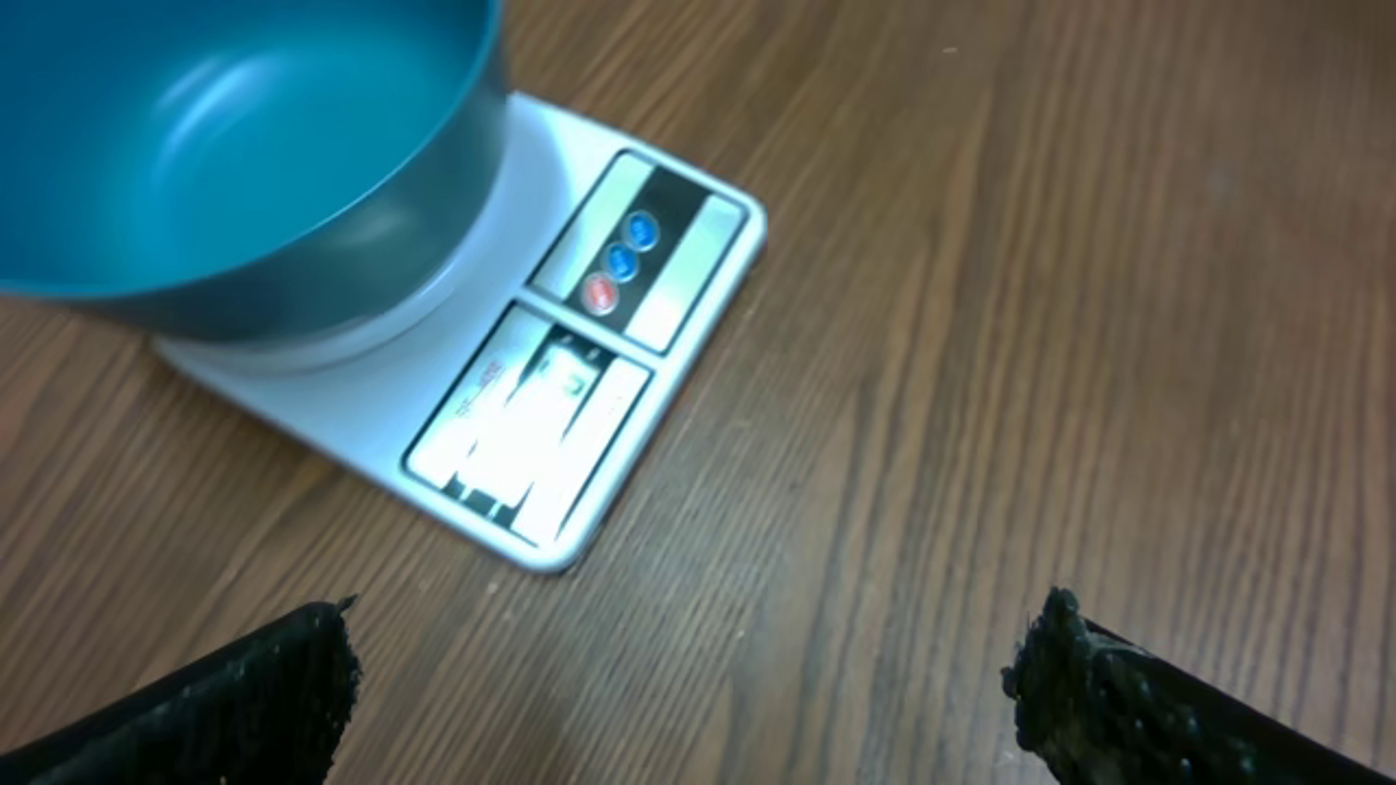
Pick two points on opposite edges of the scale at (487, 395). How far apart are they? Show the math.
Real size ≈ 15.1 cm
Edge pixels: (358, 471), (564, 111)
Size in pixels = √((564 - 358)² + (471 - 111)²) = 415 px
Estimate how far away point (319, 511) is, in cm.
23.8
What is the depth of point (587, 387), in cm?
23.4
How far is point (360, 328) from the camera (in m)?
0.215
